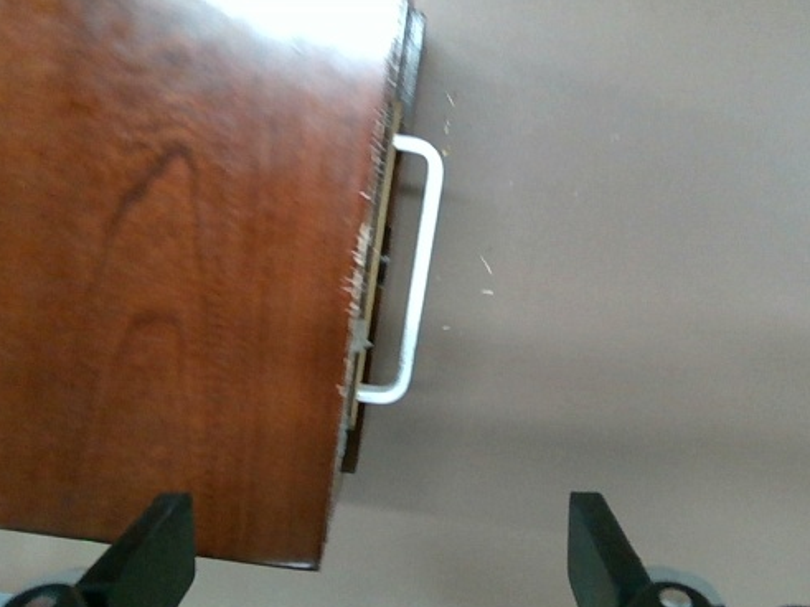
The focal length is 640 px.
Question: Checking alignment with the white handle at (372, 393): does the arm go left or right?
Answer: left

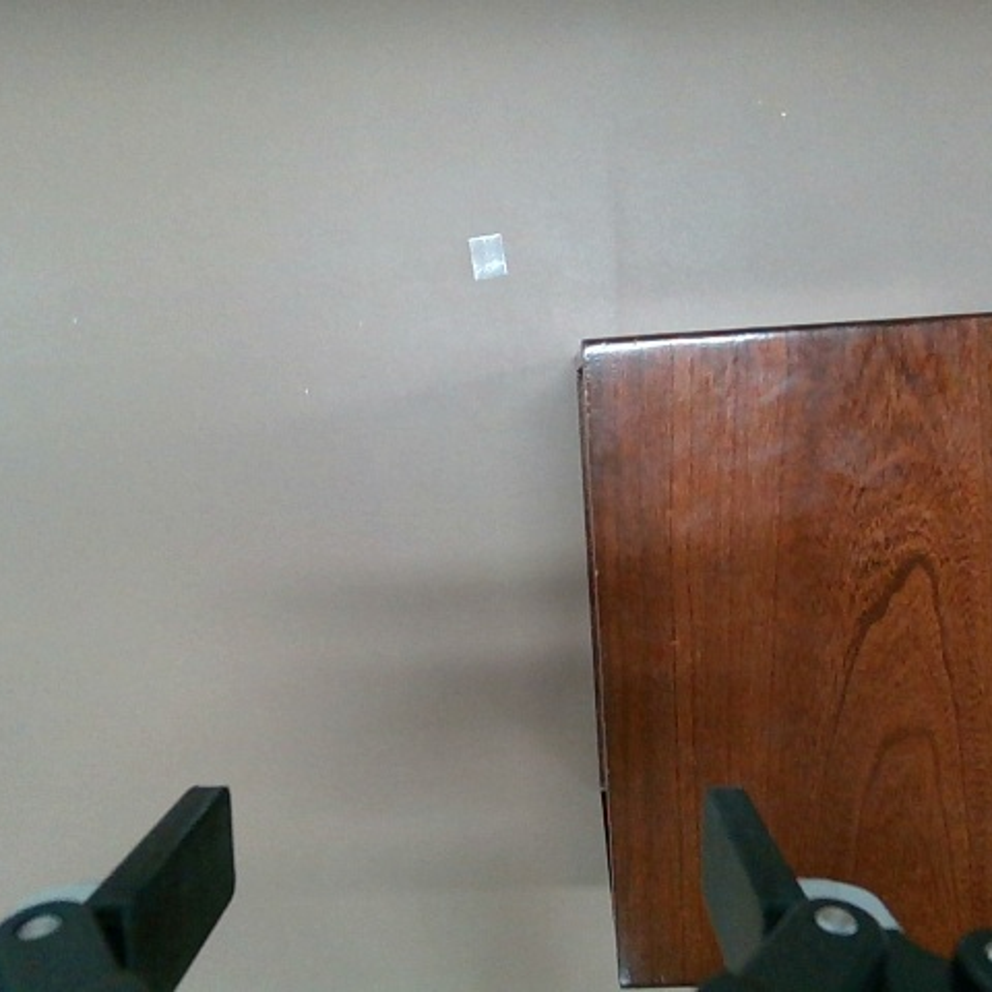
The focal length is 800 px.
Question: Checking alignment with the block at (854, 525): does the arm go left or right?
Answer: right

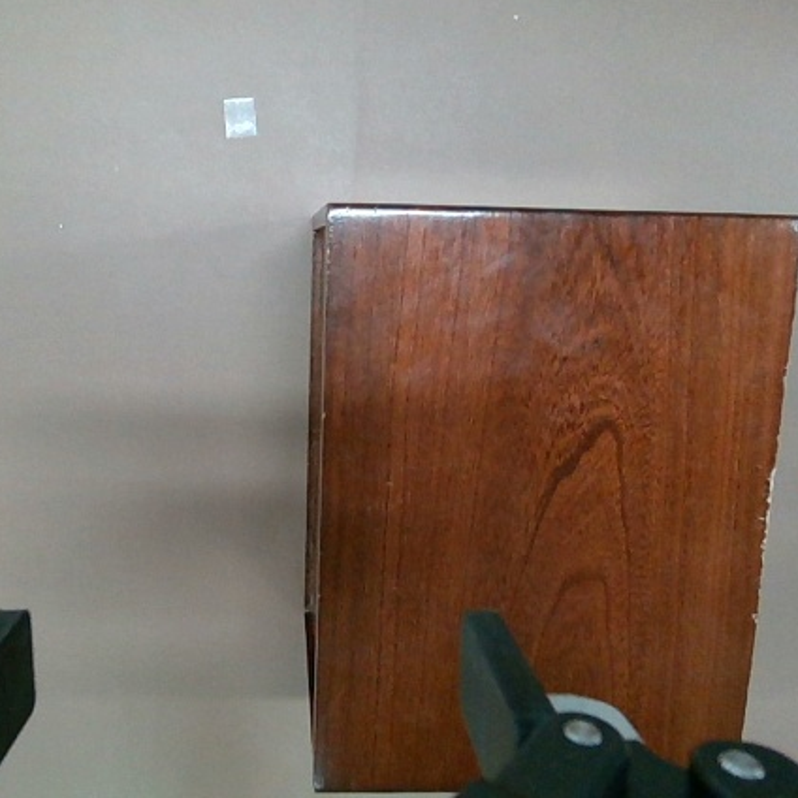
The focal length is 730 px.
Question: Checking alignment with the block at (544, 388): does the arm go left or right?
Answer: right

